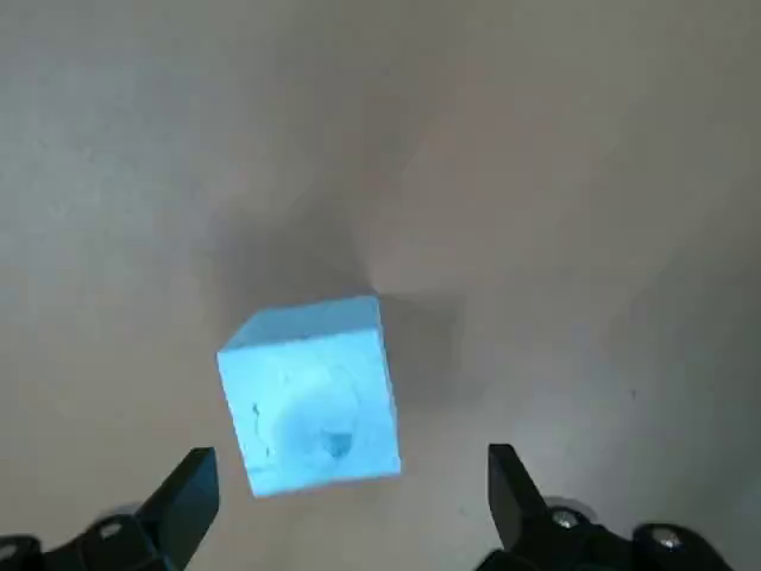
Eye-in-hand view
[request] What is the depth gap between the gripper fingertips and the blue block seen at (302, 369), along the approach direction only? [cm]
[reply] Around 1.4 cm to go.
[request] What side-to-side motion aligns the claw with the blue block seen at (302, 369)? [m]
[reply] 0.020 m to the left, approximately.
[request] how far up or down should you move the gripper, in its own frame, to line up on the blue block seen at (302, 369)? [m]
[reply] It's 0.024 m up.
